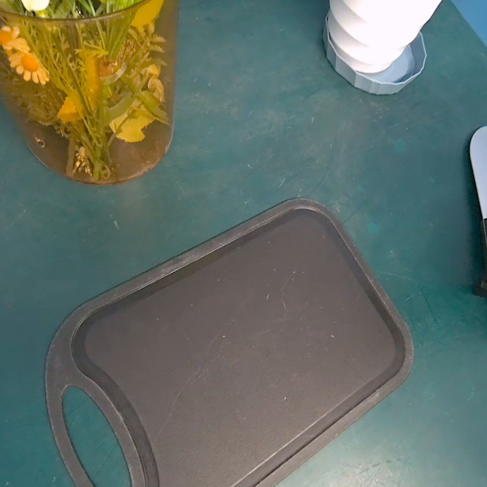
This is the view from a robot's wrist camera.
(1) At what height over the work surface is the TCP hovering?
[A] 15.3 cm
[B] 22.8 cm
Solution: [B]
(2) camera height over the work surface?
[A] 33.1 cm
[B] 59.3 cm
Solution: [A]
